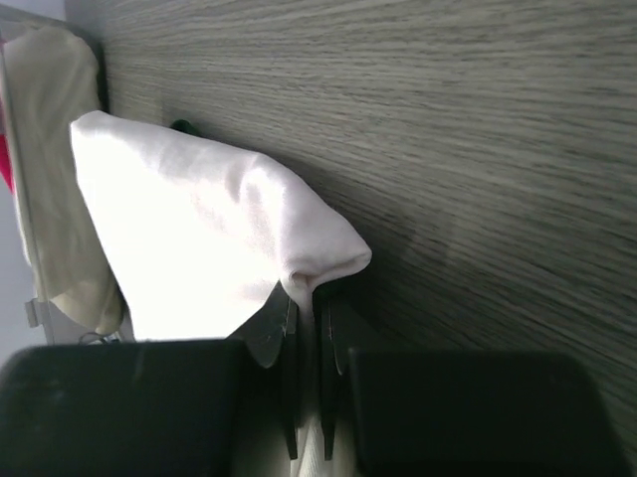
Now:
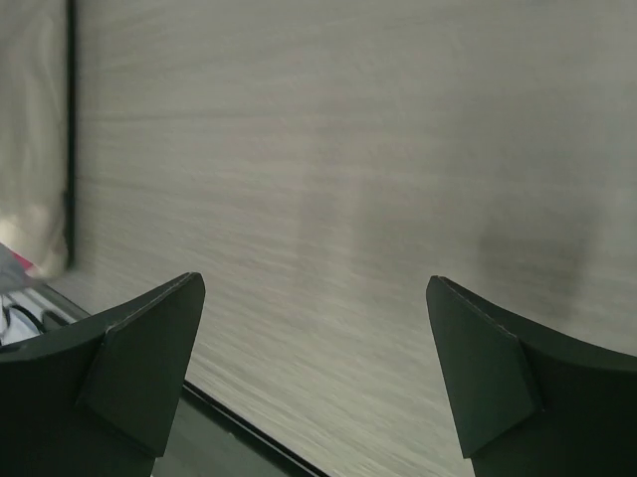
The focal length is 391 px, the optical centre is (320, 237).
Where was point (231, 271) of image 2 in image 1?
hidden
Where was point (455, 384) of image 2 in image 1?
on the gripper
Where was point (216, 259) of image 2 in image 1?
hidden
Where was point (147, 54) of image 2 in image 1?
hidden
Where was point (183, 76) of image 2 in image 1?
hidden
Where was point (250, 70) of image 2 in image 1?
hidden
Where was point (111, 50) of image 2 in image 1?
hidden
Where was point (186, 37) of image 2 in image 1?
hidden
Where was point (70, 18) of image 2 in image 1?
[103, 93]
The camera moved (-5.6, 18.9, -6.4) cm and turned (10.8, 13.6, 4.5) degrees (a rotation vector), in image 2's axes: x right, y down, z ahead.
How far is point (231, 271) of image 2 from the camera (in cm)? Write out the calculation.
In image 1: hidden, so can't triangulate
Depth ≈ 29.9 cm
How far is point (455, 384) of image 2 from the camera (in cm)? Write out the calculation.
In image 1: it moves with the camera, so can't triangulate
Depth ≈ 12.0 cm
